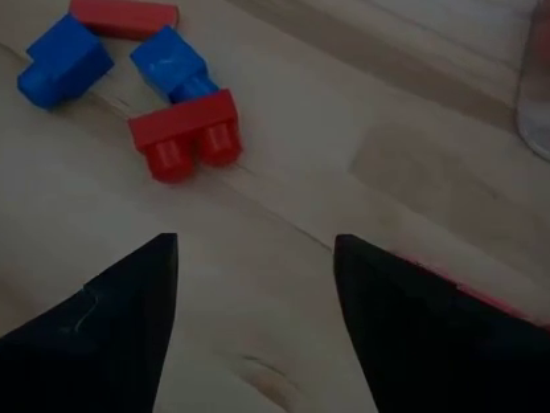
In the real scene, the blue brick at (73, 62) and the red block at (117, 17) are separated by 0.05 meters, point to point.
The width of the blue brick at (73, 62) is 0.06 meters.
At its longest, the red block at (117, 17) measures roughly 0.08 meters.
